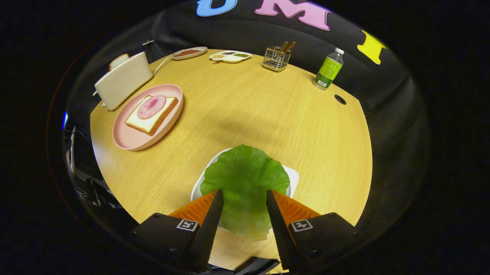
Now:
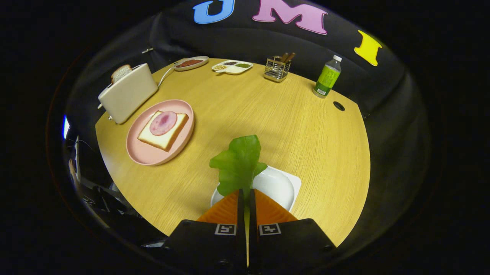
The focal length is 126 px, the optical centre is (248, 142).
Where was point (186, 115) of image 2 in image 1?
[175, 98]
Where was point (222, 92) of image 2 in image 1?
[216, 78]
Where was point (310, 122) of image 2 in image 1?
[309, 111]
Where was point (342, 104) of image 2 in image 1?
[343, 98]
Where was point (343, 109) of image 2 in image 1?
[344, 103]
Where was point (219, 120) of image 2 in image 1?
[210, 105]
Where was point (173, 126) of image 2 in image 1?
[161, 109]
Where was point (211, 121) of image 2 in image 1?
[201, 105]
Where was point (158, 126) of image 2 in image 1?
[145, 109]
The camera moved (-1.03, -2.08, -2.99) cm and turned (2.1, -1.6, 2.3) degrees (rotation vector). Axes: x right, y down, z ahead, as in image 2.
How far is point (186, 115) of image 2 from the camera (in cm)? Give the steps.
Same point in image 1: (175, 98)
Lens distortion: too large to triangulate
Depth by eye ≈ 24.8 cm
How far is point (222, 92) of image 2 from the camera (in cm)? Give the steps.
Same point in image 1: (216, 78)
Lens distortion: too large to triangulate
Depth by eye ≈ 34.9 cm
